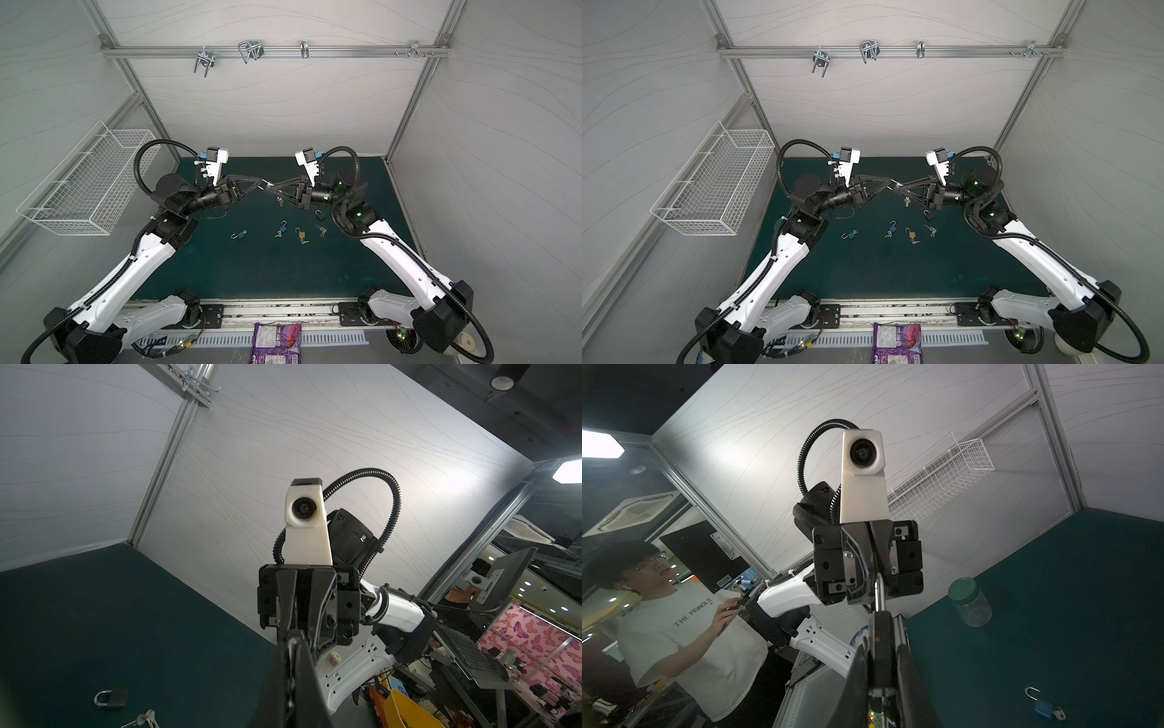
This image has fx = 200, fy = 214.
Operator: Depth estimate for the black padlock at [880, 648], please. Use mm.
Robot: 87
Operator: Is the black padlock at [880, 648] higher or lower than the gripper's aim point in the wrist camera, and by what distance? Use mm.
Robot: 10 up
